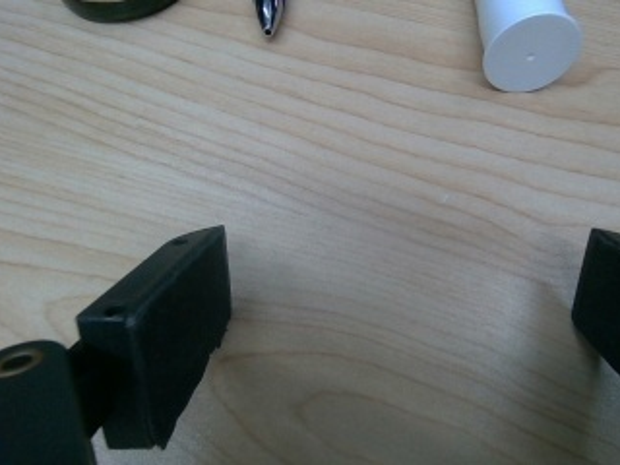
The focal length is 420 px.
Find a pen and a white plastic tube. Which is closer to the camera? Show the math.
Pen: pixel (268, 20), depth ~ 13.9 cm
White plastic tube: pixel (529, 31), depth ~ 11.5 cm
Comparison: 11.5 < 13.9
Closer: white plastic tube
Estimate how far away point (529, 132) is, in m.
0.125
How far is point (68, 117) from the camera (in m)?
0.130
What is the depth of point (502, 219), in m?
0.112
